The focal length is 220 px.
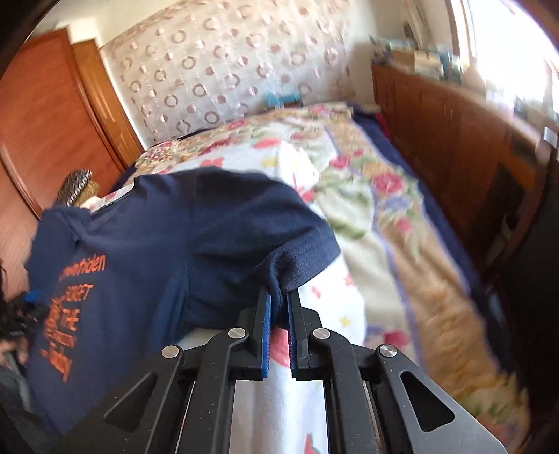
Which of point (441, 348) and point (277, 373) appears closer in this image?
point (277, 373)

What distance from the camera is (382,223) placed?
473 mm

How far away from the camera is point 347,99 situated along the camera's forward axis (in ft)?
5.356

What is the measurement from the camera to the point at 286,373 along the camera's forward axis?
0.338 feet

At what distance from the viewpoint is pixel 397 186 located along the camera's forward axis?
552 millimetres

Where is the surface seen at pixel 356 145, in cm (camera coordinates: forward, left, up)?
(74.2, -28.9, 34.8)

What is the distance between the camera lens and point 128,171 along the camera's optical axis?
1.067m

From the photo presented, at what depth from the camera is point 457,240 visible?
0.401 meters

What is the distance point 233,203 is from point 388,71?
1790mm

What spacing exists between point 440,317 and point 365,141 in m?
0.697

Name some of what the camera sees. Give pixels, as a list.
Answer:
- wooden cabinet [453,115]

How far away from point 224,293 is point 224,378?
0.085 m

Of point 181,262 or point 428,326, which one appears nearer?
point 181,262

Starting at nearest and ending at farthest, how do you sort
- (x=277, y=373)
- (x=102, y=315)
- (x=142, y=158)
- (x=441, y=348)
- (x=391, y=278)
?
(x=277, y=373)
(x=102, y=315)
(x=441, y=348)
(x=391, y=278)
(x=142, y=158)

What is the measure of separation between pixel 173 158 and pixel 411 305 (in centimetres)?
126.4

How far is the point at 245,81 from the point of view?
5.045ft

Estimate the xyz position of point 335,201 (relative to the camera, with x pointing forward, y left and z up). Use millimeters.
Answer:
(536, -138, 90)

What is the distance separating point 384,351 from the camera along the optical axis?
0.063 m
